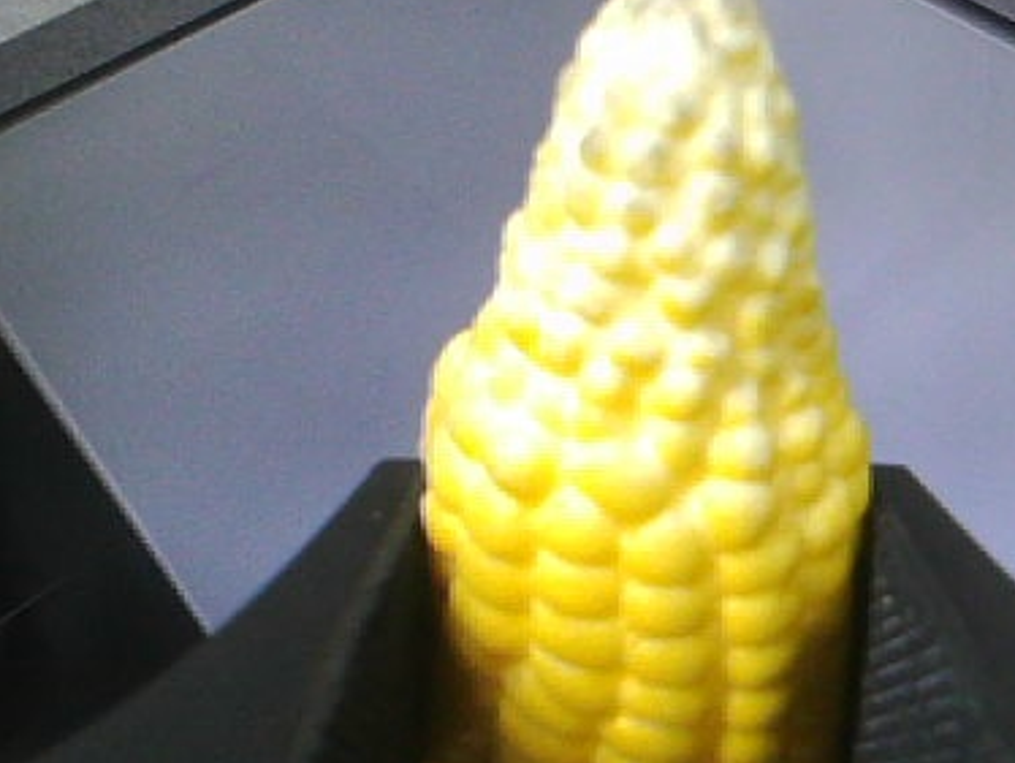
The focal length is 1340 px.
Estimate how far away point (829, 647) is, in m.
0.106
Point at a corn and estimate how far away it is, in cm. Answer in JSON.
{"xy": [644, 438], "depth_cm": 9.7}
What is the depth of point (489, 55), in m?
0.935
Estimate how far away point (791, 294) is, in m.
0.100
